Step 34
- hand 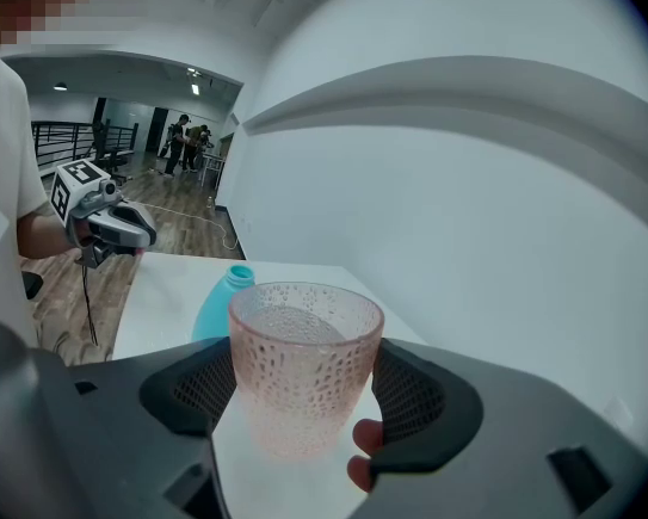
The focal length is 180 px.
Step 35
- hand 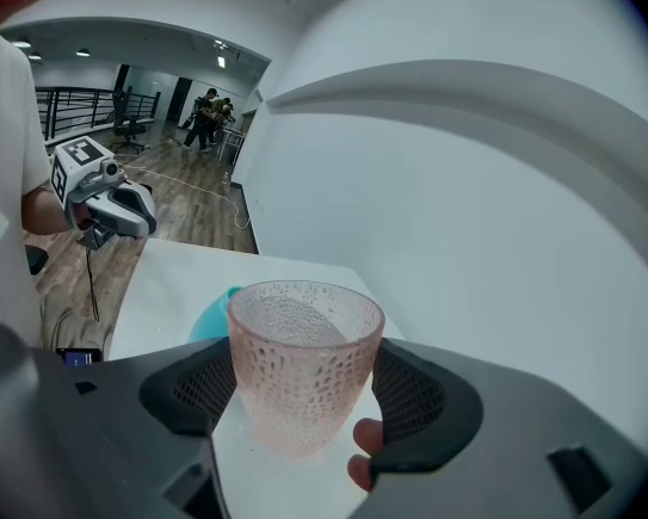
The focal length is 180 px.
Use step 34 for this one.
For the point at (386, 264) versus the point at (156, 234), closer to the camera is the point at (156, 234).
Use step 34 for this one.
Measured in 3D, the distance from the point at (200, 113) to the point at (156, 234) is 576 cm.
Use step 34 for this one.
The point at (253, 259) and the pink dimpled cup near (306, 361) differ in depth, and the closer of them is the pink dimpled cup near (306, 361).
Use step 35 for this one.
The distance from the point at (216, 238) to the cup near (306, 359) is 177 cm.
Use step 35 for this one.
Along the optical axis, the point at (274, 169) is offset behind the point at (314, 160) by 53 cm.
